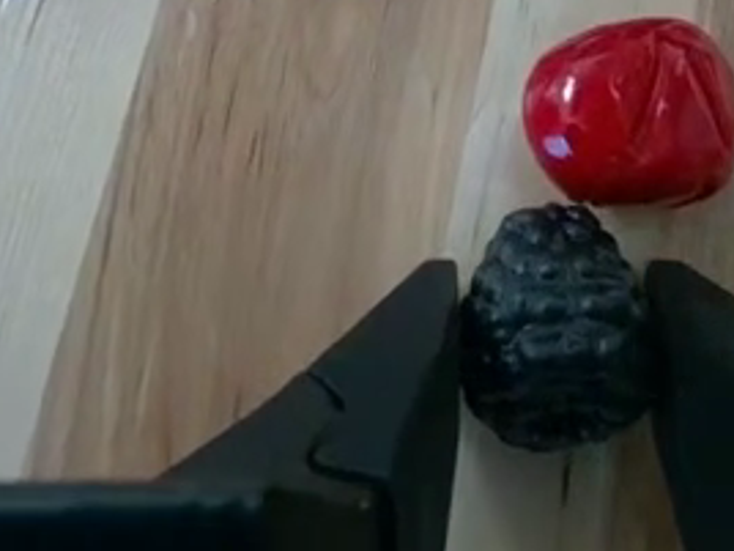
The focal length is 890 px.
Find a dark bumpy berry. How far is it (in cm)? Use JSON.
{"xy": [554, 319], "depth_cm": 9.6}
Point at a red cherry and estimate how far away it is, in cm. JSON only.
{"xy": [628, 100], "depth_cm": 9.9}
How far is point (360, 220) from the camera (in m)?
0.113
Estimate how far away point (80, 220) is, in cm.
11.3
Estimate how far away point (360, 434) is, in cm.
6.4
